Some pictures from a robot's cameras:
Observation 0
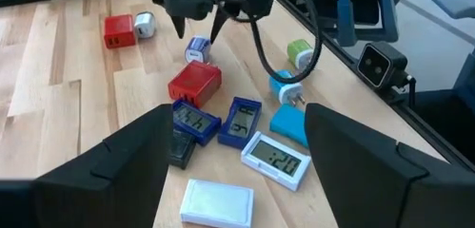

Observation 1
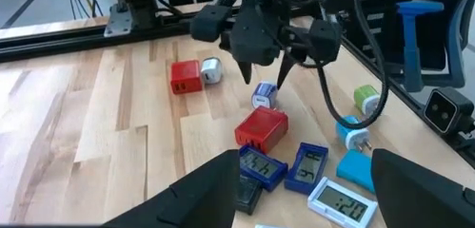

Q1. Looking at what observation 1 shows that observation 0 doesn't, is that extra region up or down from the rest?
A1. up

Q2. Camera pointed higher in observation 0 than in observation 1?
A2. no

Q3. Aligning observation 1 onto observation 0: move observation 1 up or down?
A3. up

